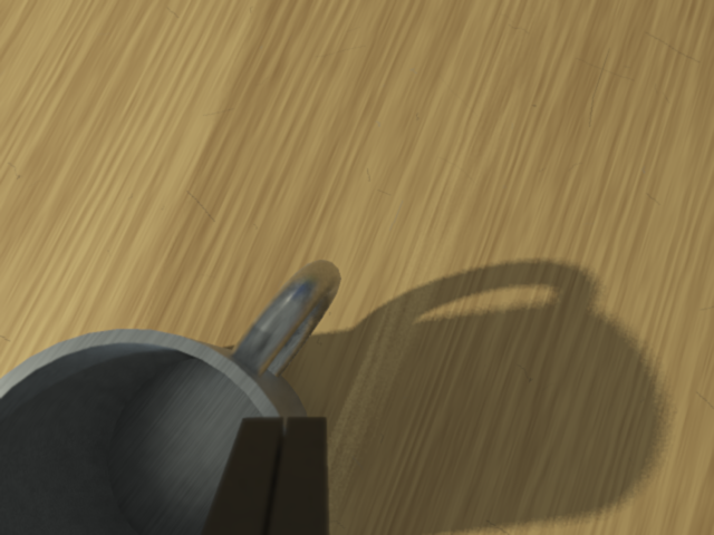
Q: Checking: how far is the mug @ 145,419 from my camera right now (mm)?
A: Somewhere near 211 millimetres.
Q: If I'm looking through this camera, how far away is the spot at 473,402 (mm)?
A: Looks like 221 millimetres.
Q: How far are the spot at 663,95 and the spot at 5,233 from each other (mm)?
A: About 271 millimetres.
Q: In three-dimensional space, how far apart are the mug @ 145,419 and the spot at 346,475 (mm)?
A: It's about 75 millimetres.
Q: What distance is the spot at 663,95 from the camera at (mm)?
A: The spot at 663,95 sits about 249 millimetres away.
Q: Camera-to-spot at 5,233 range (mm)?
A: Somewhere near 224 millimetres.
Q: How far is the spot at 586,73 located from the spot at 424,2 (mm)?
A: It's about 75 millimetres.
Q: Estimate how far from the lens the spot at 115,268 is. Report lengths in mm.
A: Close to 224 millimetres.
